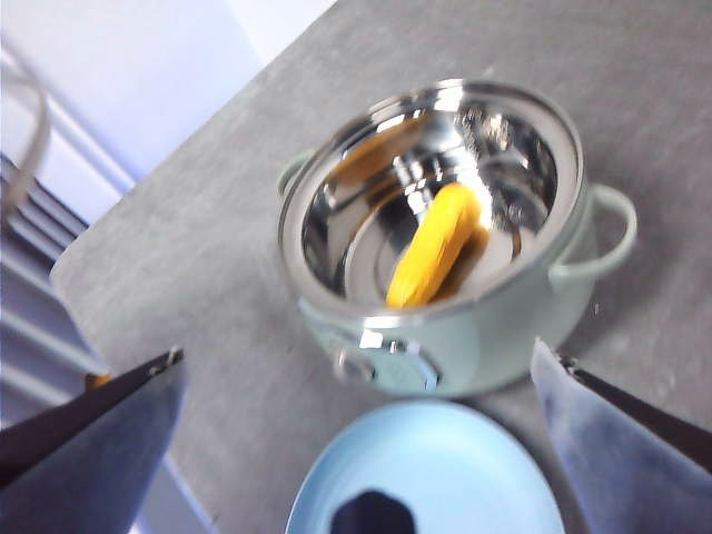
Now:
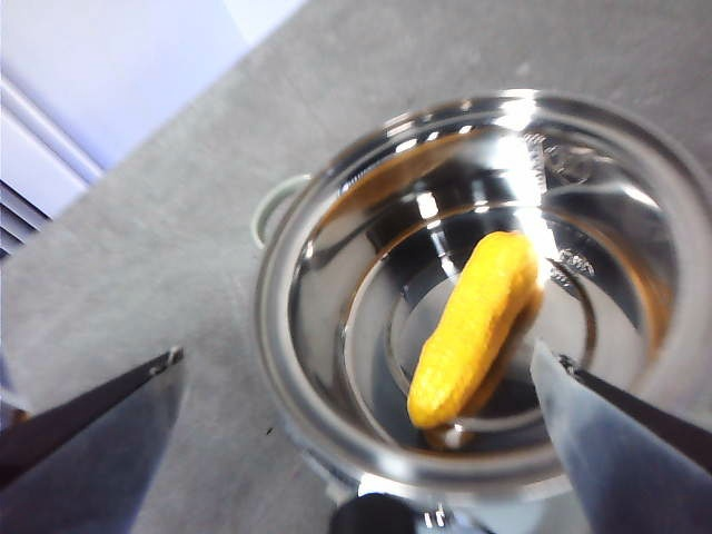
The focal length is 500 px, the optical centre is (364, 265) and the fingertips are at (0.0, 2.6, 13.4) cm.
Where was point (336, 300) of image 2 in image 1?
[339, 242]
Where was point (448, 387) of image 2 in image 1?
[413, 287]
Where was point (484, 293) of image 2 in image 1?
[438, 225]
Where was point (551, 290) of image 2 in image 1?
[493, 234]
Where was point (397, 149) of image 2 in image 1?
[379, 128]
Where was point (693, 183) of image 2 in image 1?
[569, 134]
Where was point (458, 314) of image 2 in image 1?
[421, 239]
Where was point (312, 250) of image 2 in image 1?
[321, 201]
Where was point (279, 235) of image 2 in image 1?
[296, 187]
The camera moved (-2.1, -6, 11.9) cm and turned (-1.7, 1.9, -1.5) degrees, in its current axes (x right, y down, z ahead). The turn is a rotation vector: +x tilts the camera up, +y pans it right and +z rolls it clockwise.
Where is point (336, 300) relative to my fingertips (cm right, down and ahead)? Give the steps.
Same point in image 1: (339, 242)
Lens distortion: small
Without the rotation = (339, 242) rotated by (1.7, -1.9, 1.5) degrees = (323, 226)
Shift in y = 226 − 300 = -74 px
Pixels from centre = 226 − 265 = -39 px
Depth = (focal length × move down − pixels from centre × move ahead) / shift = (500 × (-6) − (-39) × 11.9) / (-74) = (-3000 − (-464.1)) / (-74) = -2535.9 / (-74) = 34.3 cm
Right of the camera = (x − centre x) × depth / focal length = (336 − 364) × 34.3 / 500 = -1.9 cm
Down from the camera = (y − centre y) × depth / focal length = (300 − 265) × 34.3 / 500 = 2.4 cm
From the fingertips = (right, down, depth) − fingertips = (-1.9, 2.4, 34.3) − (0.0, 2.6, 13.4) = (-1.9, -0.2, 20.9) cm
Would closing now pinch that exact spot? no
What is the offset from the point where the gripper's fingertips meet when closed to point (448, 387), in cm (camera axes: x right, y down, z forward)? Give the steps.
Same point in image 1: (413, 287)
Lens distortion: small
Without the rotation = (413, 287) rotated by (1.7, -1.9, 1.5) degrees = (396, 273)
Shift in y = 273 − 387 = -114 px
Pixels from centre = 273 − 265 = 8 px
Depth = (focal length × move down − pixels from centre × move ahead) / shift = (500 × (-6) − 8 × 11.9) / (-114) = (-3000 − 95.2) / (-114) = -3095.2 / (-114) = 27.2 cm
Right of the camera = (x − centre x) × depth / focal length = (448 − 364) × 27.2 / 500 = 4.6 cm
Down from the camera = (y − centre y) × depth / focal length = (387 − 265) × 27.2 / 500 = 6.6 cm
From the fingertips = (right, down, depth) − fingertips = (4.6, 6.6, 27.2) − (0.0, 2.6, 13.4) = (4.6, 4.0, 13.8) cm
Would closing now pinch that exact spot? no
